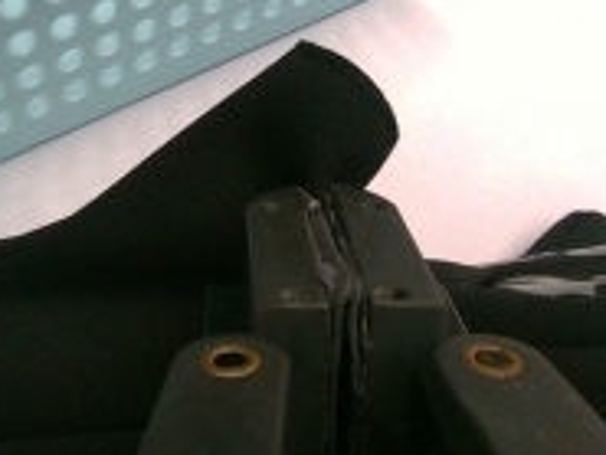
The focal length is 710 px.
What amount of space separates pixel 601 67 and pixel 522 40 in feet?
0.121

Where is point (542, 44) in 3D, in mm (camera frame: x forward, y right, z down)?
(335, 110, -85)

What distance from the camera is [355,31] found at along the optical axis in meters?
0.324

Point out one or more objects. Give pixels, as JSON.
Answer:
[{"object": "black glove", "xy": [50, 306]}]

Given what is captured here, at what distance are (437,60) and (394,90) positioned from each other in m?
0.029

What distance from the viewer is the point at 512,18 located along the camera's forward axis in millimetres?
344

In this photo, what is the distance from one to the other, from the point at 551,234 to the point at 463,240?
1.26 inches

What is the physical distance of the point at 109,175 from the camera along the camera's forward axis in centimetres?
26.5

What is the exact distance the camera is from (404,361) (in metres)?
0.080

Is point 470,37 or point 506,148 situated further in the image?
point 470,37

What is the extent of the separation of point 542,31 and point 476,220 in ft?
0.399

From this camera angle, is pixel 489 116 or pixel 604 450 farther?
pixel 489 116

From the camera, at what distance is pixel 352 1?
13.01 inches

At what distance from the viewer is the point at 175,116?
286 mm

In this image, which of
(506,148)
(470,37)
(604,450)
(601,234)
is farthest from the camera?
(470,37)

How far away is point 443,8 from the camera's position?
34.1 cm

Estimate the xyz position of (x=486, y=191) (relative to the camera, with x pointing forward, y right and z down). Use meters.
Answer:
(0.284, 0.071, -0.014)

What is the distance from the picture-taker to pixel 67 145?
269 mm
